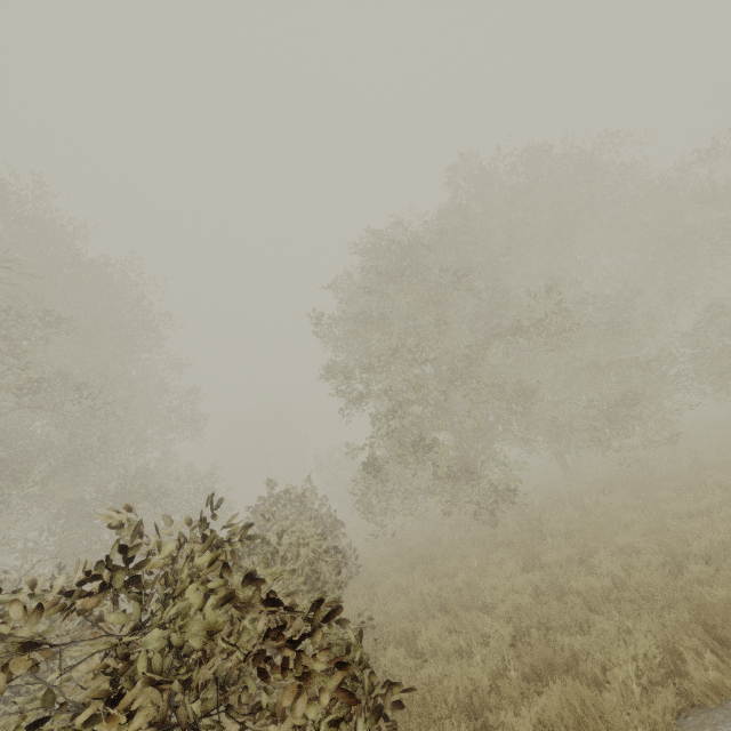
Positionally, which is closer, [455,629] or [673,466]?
[455,629]

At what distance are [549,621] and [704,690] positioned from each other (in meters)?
2.50

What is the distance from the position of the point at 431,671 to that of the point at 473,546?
6.63 meters

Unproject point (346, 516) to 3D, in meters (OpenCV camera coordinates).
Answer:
(-1.36, 10.93, 26.39)

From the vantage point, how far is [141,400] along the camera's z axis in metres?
22.3

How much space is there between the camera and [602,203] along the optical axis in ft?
54.4

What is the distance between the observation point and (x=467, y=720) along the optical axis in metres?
4.54

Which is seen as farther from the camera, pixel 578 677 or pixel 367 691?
pixel 578 677

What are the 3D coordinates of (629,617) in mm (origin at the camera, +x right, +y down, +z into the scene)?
(3982, 3793, 5504)

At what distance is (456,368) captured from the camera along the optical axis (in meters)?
11.6

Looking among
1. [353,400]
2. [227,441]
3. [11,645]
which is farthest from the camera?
[227,441]

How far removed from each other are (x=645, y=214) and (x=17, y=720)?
71.5ft

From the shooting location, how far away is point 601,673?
4605 millimetres

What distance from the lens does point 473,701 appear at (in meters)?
4.78

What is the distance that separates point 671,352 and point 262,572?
49.1ft

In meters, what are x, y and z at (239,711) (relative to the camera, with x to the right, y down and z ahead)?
(-1.15, 3.15, 3.33)

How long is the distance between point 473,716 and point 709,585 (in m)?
4.37

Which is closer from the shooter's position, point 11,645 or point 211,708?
point 11,645

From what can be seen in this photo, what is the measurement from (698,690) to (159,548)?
5.31 metres

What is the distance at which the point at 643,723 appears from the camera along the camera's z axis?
3707 mm

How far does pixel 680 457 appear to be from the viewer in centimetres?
1184

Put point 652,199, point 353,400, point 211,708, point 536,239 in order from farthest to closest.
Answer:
1. point 652,199
2. point 536,239
3. point 353,400
4. point 211,708
